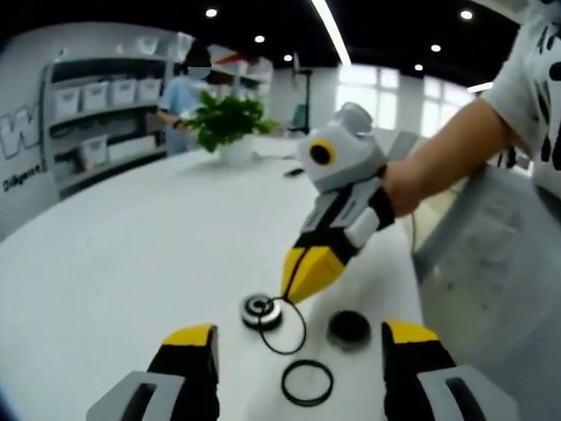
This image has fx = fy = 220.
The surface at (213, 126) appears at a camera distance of 755 mm.
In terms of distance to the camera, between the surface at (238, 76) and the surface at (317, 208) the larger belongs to the surface at (238, 76).
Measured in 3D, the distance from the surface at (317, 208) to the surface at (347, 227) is 72 mm.
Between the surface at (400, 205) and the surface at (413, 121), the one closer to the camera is the surface at (400, 205).
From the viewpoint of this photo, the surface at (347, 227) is 166 mm away.
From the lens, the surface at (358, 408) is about 113 mm away.
